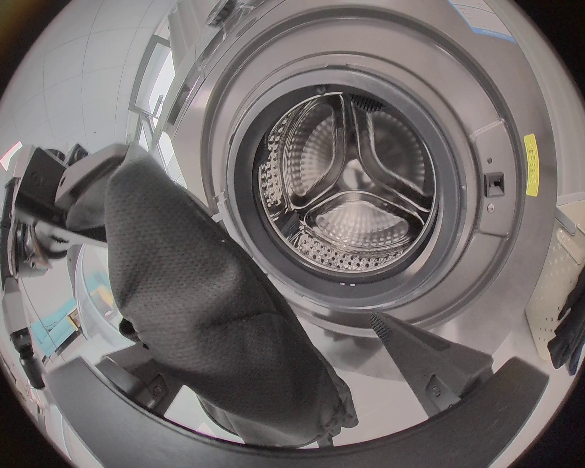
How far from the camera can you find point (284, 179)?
0.520 meters

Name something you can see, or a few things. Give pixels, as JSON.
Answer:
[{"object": "cloth", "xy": [201, 292]}]

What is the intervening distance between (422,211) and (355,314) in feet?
1.061

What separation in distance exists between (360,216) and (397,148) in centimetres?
21.1

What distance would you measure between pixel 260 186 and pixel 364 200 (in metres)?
0.286

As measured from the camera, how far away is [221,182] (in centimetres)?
26.0

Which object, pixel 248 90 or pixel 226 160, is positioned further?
pixel 226 160

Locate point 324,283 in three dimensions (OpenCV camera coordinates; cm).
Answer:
(5.8, 9.2, 28.4)

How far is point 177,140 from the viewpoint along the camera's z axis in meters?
0.261

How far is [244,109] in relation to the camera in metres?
0.164

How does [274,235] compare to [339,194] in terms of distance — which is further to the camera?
[339,194]

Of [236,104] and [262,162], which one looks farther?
[262,162]

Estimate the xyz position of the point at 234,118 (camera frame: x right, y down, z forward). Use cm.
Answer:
(-8.1, -16.0, 18.3)

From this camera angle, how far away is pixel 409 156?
12.13 inches

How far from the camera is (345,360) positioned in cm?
30.6

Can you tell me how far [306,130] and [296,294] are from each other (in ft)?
1.427

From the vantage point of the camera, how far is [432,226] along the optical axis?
0.165 metres

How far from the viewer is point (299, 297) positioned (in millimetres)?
289
